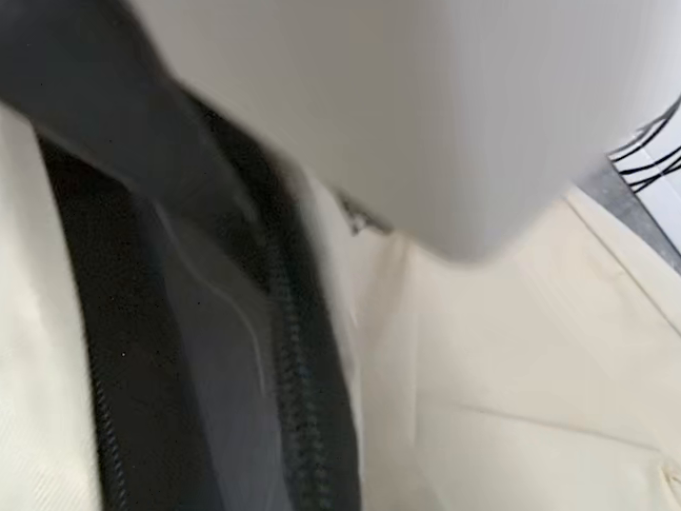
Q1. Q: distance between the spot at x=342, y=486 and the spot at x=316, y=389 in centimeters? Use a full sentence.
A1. The spot at x=342, y=486 and the spot at x=316, y=389 are 1.3 centimetres apart.

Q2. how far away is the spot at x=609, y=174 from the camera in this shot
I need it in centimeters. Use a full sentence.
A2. The estimated depth of the spot at x=609, y=174 from the camera is 54.3 centimetres.

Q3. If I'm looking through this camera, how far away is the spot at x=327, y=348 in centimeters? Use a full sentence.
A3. Along the camera's viewing axis, the spot at x=327, y=348 is 10.7 centimetres out.

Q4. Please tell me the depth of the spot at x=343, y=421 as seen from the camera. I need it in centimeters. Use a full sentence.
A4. Looking through the camera, the spot at x=343, y=421 is about 10.2 centimetres away.

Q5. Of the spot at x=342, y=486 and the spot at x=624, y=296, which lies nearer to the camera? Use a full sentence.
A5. Comparing how far the spot at x=342, y=486 and the spot at x=624, y=296 are from the camera, the nearer is the spot at x=342, y=486.

